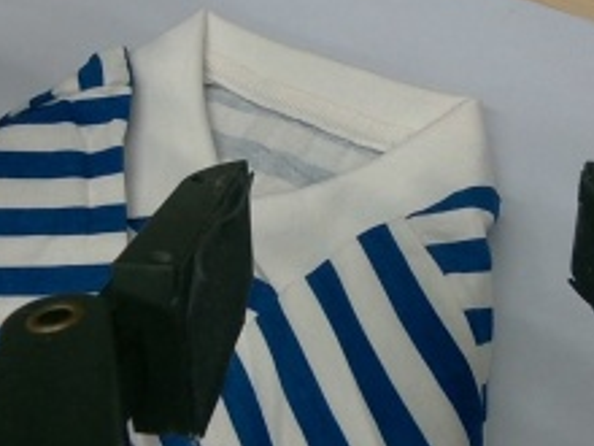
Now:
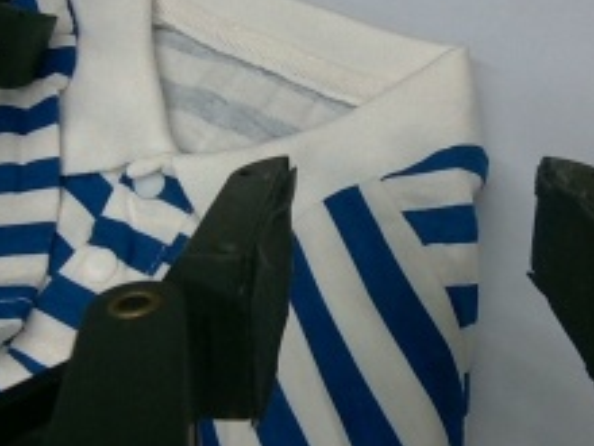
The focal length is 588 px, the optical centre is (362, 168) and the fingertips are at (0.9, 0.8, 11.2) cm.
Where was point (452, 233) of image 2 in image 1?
[469, 263]
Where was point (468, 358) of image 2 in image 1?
[485, 371]
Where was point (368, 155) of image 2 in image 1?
[395, 196]
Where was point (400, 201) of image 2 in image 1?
[424, 236]
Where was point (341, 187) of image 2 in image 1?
[372, 225]
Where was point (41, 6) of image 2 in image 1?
[105, 67]
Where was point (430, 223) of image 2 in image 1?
[449, 255]
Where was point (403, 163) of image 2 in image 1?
[426, 203]
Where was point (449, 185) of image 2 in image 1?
[465, 221]
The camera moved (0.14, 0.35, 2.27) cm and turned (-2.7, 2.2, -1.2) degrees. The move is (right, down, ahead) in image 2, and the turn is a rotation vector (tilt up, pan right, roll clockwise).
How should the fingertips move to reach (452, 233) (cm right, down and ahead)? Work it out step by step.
Same point in image 1: (469, 263)
Lens distortion: small
Corrected for the turn = (469, 263) rotated by (2.7, -2.2, 1.2) degrees = (444, 236)
Shift in x = 444 - 452 = -8 px, too small to triangulate
Depth ~ 13.4 cm
Right of the camera = (x - centre x) * depth / focal length = (452 - 362) * 13.4 / 588 = 2.1 cm
Down from the camera = (y - centre y) * depth / focal length = (233 - 168) * 13.4 / 588 = 1.5 cm
Offset = (right, down, depth) - fingertips = (2.1, 1.5, 13.4) - (0.9, 0.8, 11.2) = (1.2, 0.7, 2.2) cm
If I closed now, would that point be between the fingertips? no
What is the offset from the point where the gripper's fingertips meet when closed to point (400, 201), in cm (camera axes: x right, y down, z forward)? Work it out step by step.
Same point in image 1: (424, 236)
Lens distortion: small
Corrected for the turn = (424, 236) rotated by (2.7, -2.2, 1.2) degrees = (400, 209)
Shift in y = 209 - 201 = 8 px, too small to triangulate
Depth ~ 13.9 cm
Right of the camera = (x - centre x) * depth / focal length = (400 - 362) * 13.9 / 588 = 0.9 cm
Down from the camera = (y - centre y) * depth / focal length = (201 - 168) * 13.9 / 588 = 0.8 cm
Offset = (right, down, depth) - fingertips = (0.9, 0.8, 13.9) - (0.9, 0.8, 11.2) = (0.0, 0.0, 2.7) cm
If I closed now, would that point be between the fingertips? no
